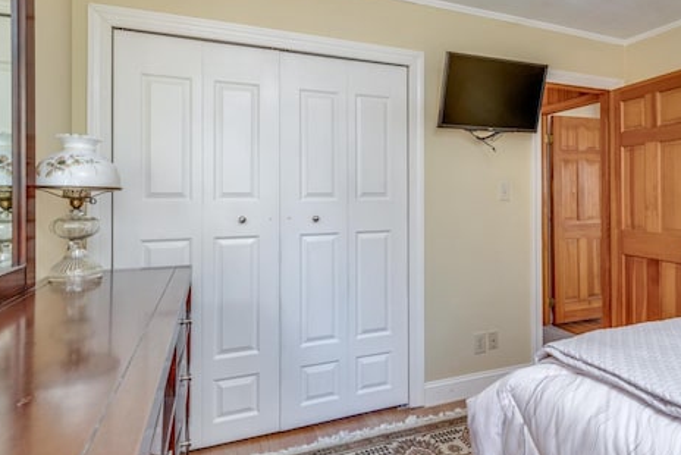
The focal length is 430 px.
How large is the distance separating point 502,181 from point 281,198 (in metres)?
1.38

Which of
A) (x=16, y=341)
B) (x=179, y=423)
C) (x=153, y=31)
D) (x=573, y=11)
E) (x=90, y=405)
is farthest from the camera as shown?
(x=573, y=11)

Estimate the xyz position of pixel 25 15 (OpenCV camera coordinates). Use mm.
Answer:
(-912, -628, 1326)

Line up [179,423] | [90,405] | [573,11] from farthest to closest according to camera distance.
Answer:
[573,11], [179,423], [90,405]

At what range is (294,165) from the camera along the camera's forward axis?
2221 millimetres

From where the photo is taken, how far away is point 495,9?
239 cm

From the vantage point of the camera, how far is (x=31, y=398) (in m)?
0.67

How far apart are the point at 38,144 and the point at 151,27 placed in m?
0.76

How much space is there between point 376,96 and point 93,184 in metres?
1.46

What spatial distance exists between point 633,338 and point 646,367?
27cm

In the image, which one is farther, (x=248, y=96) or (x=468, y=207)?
(x=468, y=207)

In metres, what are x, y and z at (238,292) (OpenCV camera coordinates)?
(-0.49, 0.32, 2.21)

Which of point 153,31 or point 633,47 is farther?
point 633,47

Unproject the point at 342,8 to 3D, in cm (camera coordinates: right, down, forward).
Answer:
(2, -117, 220)

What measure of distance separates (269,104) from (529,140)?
64.5 inches

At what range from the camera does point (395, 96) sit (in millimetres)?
2346

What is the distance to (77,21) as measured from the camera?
1870 millimetres

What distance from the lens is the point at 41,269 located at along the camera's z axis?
1560 millimetres

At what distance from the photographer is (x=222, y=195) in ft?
7.03

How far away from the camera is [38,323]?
1025mm

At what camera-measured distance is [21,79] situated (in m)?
1.30

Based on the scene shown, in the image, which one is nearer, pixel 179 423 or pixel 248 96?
pixel 179 423
